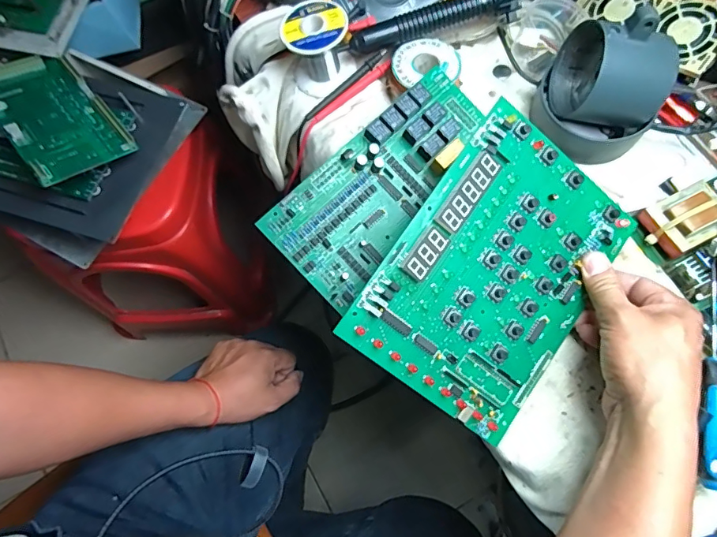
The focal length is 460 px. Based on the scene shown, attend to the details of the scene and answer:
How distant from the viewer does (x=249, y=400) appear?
513 mm

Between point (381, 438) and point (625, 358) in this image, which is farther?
point (381, 438)

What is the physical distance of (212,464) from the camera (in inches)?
19.40

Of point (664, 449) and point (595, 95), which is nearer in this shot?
point (664, 449)

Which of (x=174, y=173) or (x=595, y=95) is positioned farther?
(x=174, y=173)

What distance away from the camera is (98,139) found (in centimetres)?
59.1

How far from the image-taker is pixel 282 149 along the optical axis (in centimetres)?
52.5

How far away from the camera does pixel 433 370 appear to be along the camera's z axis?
1.130ft

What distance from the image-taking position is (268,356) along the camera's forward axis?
20.96 inches

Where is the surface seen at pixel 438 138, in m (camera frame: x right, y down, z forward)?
(0.072, -0.116, 0.412)

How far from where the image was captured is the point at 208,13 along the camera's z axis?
56.2 centimetres

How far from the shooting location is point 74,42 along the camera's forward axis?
68.5 cm

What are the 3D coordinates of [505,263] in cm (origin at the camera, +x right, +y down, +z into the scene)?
(11.3, -0.4, 35.3)

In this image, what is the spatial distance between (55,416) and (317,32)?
39.7cm

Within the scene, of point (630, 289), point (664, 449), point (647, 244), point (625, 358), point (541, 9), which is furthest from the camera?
point (541, 9)

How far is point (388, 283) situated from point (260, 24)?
14.28 inches

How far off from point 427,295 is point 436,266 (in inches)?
0.89

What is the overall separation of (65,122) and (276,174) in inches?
11.55

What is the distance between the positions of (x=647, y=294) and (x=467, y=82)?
0.278 meters

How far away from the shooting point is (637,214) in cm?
41.2

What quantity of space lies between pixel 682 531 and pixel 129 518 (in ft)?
1.487

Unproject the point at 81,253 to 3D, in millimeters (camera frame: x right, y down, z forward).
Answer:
(-390, -21, 654)

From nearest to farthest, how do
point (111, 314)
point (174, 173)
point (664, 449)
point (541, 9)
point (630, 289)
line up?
point (664, 449) → point (630, 289) → point (541, 9) → point (174, 173) → point (111, 314)
